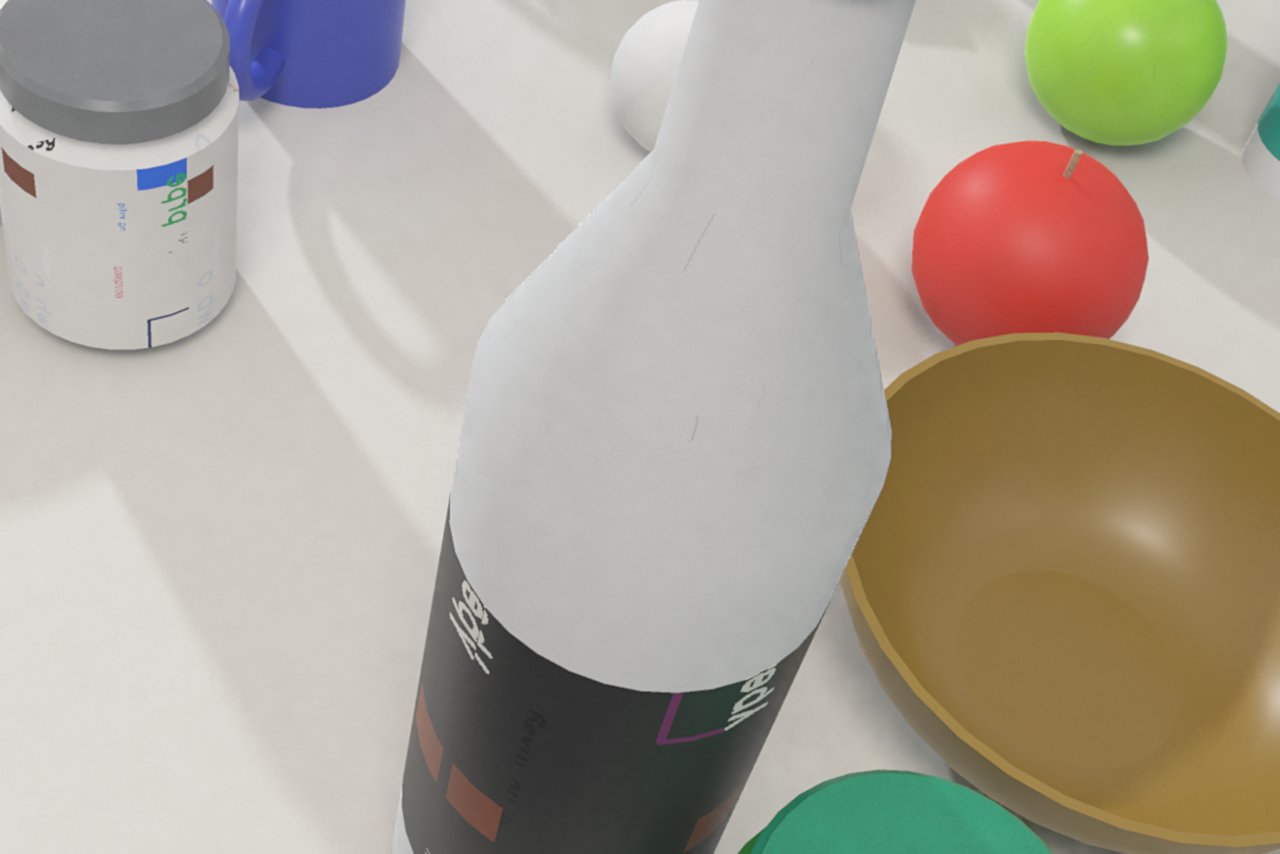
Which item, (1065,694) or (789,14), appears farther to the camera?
(1065,694)

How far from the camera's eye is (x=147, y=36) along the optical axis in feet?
1.59

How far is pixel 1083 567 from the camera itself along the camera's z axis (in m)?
0.55

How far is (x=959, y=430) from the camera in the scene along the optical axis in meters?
0.54

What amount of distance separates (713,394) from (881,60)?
5.9cm

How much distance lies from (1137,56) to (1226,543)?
202 mm

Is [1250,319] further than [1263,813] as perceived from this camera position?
Yes

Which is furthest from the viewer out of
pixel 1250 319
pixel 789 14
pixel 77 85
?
pixel 1250 319

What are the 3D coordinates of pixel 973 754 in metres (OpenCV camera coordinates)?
(0.082, 0.081, 0.434)

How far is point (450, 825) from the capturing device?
377mm

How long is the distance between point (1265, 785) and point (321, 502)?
0.914 ft

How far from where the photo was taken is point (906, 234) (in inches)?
25.19

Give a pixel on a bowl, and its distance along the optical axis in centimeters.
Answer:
[1084, 588], 54.1 centimeters

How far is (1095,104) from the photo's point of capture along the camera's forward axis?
25.96 inches

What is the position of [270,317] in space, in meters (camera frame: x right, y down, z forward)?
(-0.117, -0.035, 0.557)

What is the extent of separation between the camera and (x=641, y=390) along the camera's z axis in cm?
27.5

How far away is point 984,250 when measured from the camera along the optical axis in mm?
557

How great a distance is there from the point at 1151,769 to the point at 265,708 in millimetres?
248
